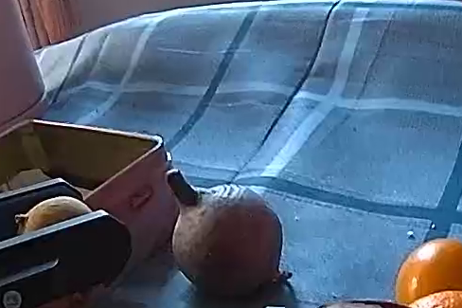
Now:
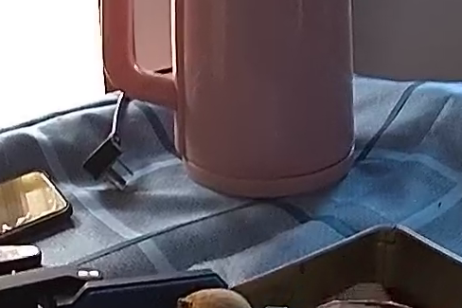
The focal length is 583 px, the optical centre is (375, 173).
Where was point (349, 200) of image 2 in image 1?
hidden
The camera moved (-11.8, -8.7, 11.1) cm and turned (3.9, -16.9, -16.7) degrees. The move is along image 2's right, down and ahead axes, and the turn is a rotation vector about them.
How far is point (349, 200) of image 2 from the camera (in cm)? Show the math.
In image 1: hidden, so can't triangulate
Depth ≈ 40.9 cm
